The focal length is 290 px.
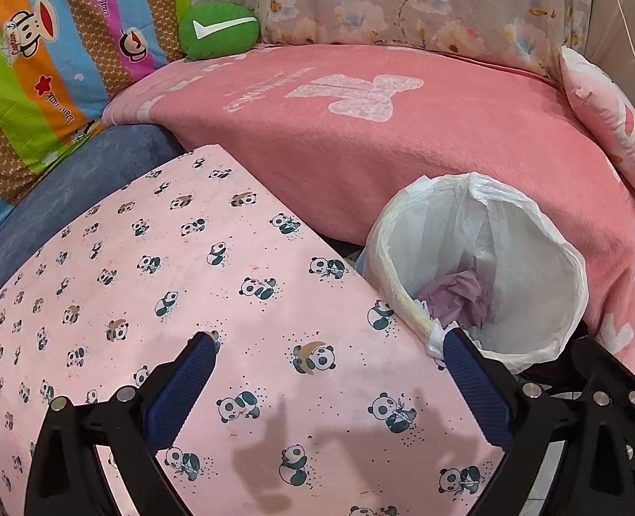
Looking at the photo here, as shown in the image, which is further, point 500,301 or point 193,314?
point 500,301

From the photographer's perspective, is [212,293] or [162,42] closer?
[212,293]

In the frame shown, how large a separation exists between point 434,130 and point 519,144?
0.150 metres

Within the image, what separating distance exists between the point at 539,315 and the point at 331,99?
46.3cm

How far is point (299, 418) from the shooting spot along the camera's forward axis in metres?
0.192

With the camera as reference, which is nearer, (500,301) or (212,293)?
(212,293)

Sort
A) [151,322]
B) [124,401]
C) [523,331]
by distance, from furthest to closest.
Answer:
[523,331] > [151,322] > [124,401]

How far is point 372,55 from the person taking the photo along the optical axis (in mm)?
668

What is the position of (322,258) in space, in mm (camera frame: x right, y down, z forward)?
(5, 0, 286)

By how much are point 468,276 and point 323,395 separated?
30.5 centimetres

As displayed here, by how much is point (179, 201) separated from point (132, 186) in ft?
0.491

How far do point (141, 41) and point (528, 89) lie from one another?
1292 millimetres

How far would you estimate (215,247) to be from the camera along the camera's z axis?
0.307 metres

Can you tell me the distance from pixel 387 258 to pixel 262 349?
0.446ft

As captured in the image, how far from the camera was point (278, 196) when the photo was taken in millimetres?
550

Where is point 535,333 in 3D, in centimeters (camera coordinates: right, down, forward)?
(26.6, 9.6, 26.5)

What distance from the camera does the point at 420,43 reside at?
0.707 meters

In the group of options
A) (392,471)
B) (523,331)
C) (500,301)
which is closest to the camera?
(392,471)

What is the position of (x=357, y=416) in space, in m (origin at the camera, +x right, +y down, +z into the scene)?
(0.029, 0.119, 0.189)

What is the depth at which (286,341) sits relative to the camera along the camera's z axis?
0.233m

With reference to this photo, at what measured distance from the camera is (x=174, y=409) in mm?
74

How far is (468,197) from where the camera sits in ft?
1.068

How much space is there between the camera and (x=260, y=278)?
277 mm
